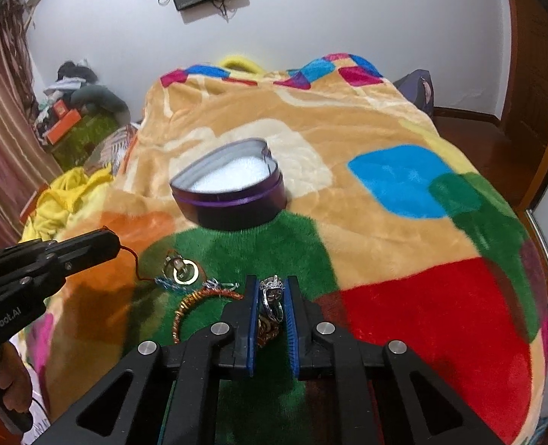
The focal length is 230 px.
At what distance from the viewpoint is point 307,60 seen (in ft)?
3.850

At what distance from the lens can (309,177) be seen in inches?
8.18

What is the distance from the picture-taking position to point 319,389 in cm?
9.4

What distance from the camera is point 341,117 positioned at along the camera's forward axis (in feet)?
0.894

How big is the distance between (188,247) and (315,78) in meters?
0.657

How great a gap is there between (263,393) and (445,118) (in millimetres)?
1970

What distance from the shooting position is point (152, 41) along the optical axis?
102.3 cm

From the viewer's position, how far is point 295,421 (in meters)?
0.084

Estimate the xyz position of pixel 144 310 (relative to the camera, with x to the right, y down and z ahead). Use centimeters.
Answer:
(-9.4, 6.4, 14.2)

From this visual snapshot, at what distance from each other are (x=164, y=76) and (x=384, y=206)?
73.4cm

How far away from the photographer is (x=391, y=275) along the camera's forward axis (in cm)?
12.0

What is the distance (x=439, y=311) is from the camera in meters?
0.098

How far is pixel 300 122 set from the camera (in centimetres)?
28.2

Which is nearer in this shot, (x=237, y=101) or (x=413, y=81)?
(x=237, y=101)

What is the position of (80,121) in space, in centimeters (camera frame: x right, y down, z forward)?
(-131.3, -70.6, 107.7)

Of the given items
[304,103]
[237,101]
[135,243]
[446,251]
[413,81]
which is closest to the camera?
[446,251]

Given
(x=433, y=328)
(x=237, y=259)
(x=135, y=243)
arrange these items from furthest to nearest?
(x=135, y=243)
(x=237, y=259)
(x=433, y=328)

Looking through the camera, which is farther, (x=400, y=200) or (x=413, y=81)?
(x=413, y=81)

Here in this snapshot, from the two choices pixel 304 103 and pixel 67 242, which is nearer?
pixel 67 242

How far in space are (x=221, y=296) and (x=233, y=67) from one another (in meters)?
1.477

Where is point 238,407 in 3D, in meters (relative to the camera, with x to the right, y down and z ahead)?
(-0.017, 0.095, 0.092)

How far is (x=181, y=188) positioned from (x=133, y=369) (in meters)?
0.154

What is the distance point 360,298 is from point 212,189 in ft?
0.484
